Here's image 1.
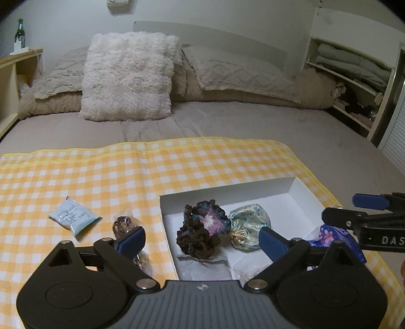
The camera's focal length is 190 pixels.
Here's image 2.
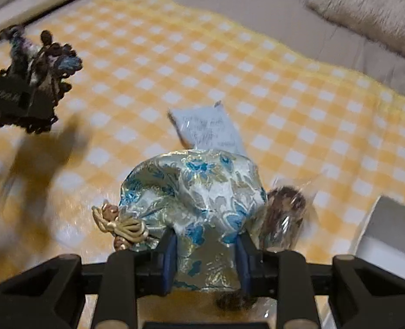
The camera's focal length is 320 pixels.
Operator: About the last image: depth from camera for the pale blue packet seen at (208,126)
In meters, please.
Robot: 0.335
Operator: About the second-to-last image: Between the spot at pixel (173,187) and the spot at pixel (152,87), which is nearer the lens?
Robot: spot at pixel (173,187)
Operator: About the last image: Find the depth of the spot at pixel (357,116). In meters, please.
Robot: 0.365
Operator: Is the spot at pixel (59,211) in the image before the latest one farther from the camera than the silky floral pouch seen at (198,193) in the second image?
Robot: Yes
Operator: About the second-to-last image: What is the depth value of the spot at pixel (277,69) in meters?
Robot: 1.042
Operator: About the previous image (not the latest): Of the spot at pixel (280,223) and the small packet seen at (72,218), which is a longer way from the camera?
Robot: spot at pixel (280,223)
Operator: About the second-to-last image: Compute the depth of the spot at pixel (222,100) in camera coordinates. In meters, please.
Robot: 0.885
